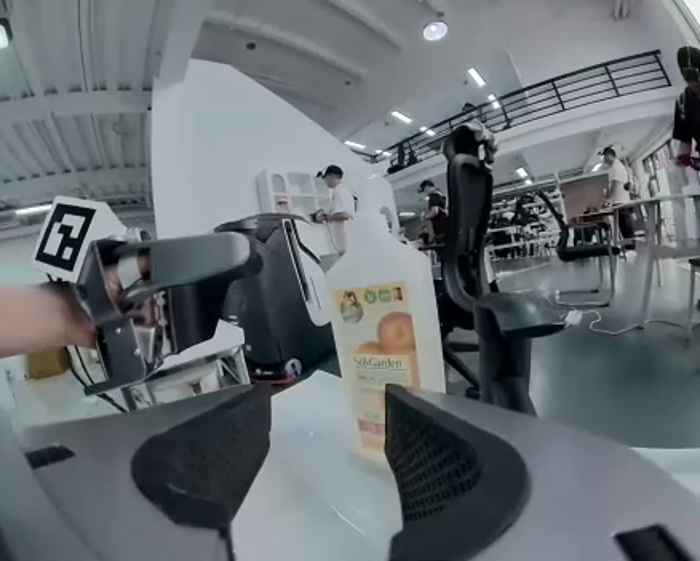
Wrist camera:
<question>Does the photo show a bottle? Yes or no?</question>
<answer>Yes.</answer>
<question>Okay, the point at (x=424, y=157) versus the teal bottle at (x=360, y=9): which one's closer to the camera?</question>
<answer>I'd need a view that shows the teal bottle, and this one doesn't.</answer>
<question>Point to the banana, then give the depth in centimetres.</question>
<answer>I can't find the banana in this picture.</answer>
